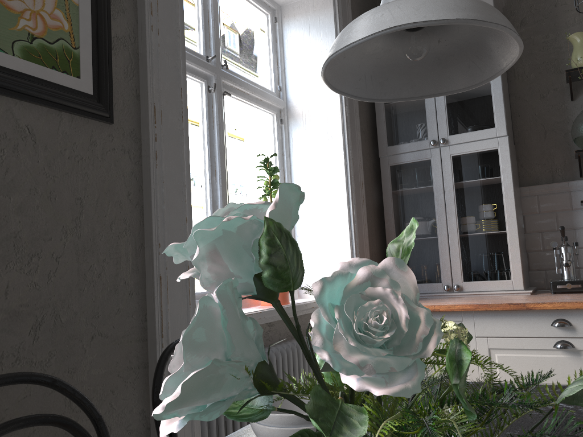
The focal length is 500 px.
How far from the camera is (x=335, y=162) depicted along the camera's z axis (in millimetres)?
2989

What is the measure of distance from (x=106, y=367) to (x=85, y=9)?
1003 mm

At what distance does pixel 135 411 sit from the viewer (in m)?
1.45

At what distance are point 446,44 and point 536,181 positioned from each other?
8.12ft

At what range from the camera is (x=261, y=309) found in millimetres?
2396

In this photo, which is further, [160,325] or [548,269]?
[548,269]

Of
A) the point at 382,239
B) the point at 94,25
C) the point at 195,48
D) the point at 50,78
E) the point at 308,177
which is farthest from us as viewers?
the point at 195,48

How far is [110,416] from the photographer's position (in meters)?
1.37

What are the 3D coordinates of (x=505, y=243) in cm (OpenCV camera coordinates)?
(112, 14, 294)

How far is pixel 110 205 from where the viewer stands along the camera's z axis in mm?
1444

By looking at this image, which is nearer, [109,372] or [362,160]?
[109,372]

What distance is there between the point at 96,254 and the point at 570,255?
2.56 metres

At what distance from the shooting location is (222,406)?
0.30m

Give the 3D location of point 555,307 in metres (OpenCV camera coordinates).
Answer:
(1.13, 0.41, 2.34)

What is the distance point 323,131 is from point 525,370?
1694 millimetres

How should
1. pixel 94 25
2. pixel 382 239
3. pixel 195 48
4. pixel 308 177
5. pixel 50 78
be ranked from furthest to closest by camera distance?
pixel 195 48 → pixel 382 239 → pixel 308 177 → pixel 94 25 → pixel 50 78

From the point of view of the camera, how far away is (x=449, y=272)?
10.1 feet

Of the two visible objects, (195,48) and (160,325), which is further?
(195,48)

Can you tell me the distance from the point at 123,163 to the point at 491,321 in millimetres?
1900

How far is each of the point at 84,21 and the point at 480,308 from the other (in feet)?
6.83

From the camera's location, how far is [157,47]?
1636 millimetres

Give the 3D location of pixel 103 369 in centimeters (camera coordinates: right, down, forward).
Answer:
(-57, 41, 137)

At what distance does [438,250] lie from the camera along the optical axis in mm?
3124
